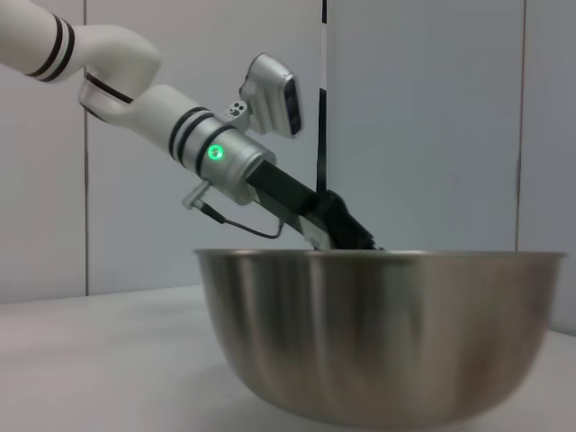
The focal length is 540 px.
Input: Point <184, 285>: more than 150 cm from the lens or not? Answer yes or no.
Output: no
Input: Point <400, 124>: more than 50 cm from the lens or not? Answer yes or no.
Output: yes
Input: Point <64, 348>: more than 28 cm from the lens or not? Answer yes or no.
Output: yes
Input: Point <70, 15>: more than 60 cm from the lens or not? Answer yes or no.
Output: yes
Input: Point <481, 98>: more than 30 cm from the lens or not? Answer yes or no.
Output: yes
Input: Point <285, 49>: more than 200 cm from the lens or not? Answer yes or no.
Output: no
